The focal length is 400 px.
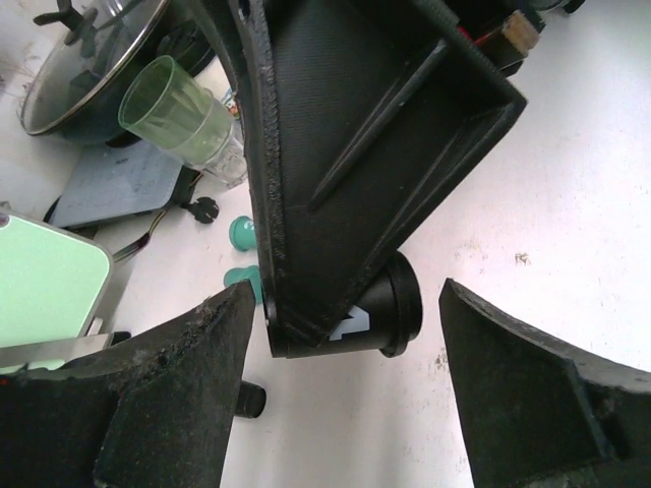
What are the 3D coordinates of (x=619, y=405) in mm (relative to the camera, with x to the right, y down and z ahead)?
(47, 25, 62)

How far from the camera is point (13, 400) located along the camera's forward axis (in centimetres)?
4.3

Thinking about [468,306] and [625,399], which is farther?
[468,306]

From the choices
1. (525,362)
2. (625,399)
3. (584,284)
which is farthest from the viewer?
(584,284)

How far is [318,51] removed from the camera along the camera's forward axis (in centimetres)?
9.2

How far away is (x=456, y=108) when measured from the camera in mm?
103

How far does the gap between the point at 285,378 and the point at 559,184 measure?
0.257 meters

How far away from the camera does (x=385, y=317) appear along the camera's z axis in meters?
0.113

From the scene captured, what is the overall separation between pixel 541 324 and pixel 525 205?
0.289 feet

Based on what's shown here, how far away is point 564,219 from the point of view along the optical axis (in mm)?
272

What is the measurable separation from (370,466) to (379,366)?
66 mm

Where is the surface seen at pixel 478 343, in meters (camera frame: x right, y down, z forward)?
(0.044, 0.028, 0.115)

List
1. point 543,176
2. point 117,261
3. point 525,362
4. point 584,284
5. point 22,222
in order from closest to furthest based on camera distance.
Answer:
point 525,362 < point 584,284 < point 543,176 < point 22,222 < point 117,261

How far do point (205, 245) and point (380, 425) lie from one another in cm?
28.1

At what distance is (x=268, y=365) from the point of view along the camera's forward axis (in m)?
0.342

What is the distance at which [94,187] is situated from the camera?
1.818ft

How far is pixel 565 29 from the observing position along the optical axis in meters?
0.335

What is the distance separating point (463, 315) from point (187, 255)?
0.394 meters

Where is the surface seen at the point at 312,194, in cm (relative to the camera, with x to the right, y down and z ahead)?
(-0.3, -1.3, 9.9)

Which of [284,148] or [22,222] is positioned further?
[22,222]

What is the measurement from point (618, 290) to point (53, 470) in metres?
0.284

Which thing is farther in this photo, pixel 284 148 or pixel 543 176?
pixel 543 176

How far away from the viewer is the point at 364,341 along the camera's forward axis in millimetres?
115
